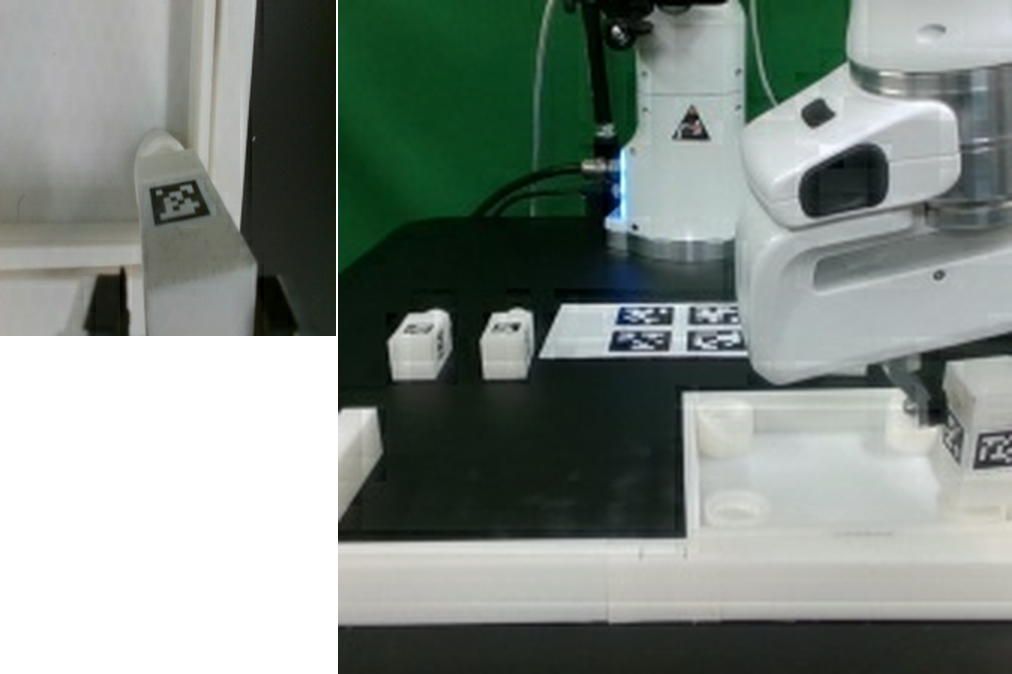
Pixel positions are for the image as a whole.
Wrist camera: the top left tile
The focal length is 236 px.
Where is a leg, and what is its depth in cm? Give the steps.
Position in the image: (188, 248)
Opposite edges: (141, 237), (237, 230)
Apparent size = √((237 − 141)² + (237 − 230)²) = 96 px
True size ≈ 3.1 cm
Distance from the camera = focal length × true size ÷ apparent size = 236 × 3.1 ÷ 96 = 7.6 cm
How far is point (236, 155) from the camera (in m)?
0.138
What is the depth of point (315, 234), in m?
0.190
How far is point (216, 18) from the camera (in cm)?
13.1
